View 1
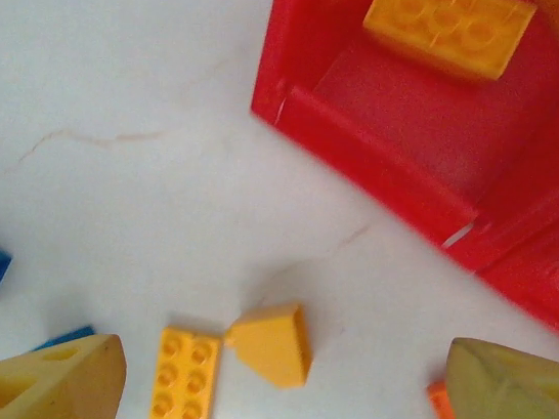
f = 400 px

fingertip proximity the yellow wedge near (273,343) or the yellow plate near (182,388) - the yellow wedge
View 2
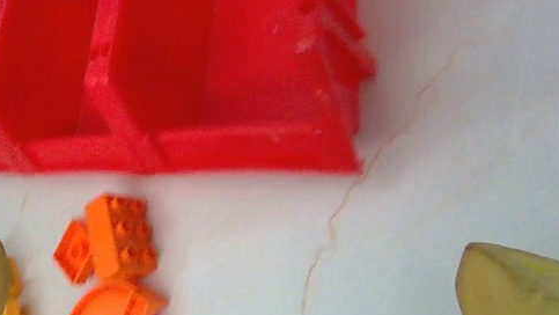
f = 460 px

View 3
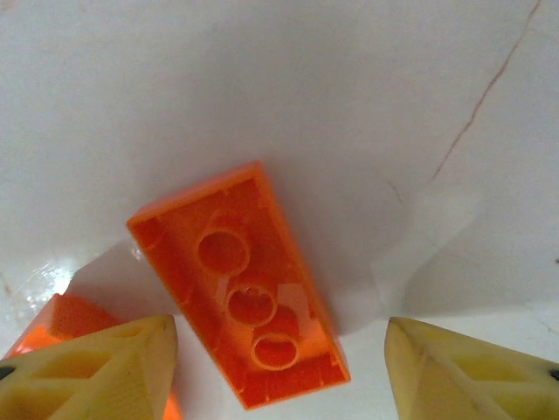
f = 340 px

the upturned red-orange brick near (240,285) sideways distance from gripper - left 0.010 m
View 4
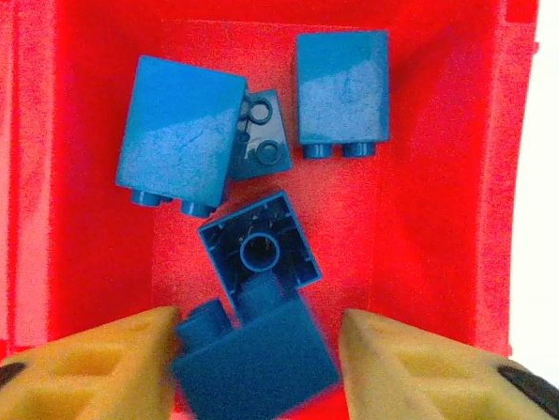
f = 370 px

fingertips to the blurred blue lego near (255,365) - 0.017 m
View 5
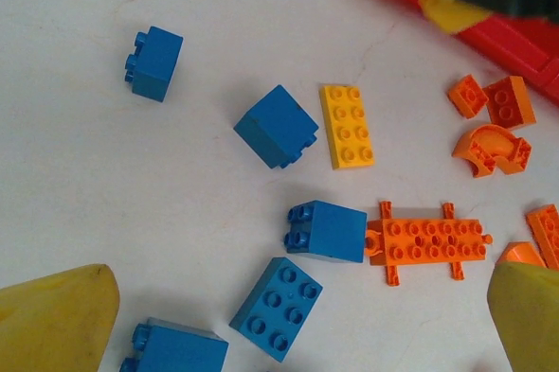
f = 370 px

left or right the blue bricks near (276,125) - left
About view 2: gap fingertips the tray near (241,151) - 0.123 m
